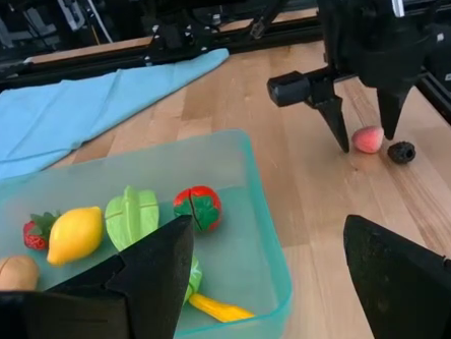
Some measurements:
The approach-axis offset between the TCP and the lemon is one hundred fifty-seven millimetres.
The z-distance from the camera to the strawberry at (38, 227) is three hundred nine millimetres.
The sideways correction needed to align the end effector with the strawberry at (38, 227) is two hundred two millimetres left.
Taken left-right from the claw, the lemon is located one hundred fifty-five millimetres left.
